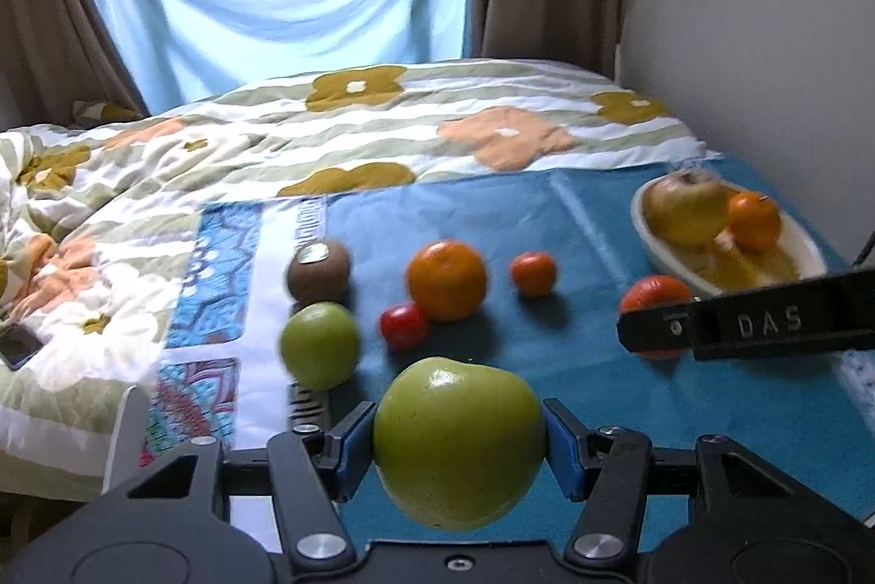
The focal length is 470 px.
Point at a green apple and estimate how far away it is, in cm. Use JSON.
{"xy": [459, 435], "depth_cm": 11.3}
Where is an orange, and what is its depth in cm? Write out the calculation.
Pixel: (445, 275)
Opposite edges: (409, 293), (485, 268)
Apparent size = √((485 - 409)² + (293 - 268)²) = 80 px
Actual size ≈ 5.5 cm
Depth = focal length × actual size / apparent size = 470 × 5.5 / 80 = 32.3 cm
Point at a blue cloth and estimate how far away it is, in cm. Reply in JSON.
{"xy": [208, 8], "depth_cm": 117.5}
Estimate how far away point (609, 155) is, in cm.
92.0
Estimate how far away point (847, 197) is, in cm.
74.6
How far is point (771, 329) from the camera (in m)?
0.097
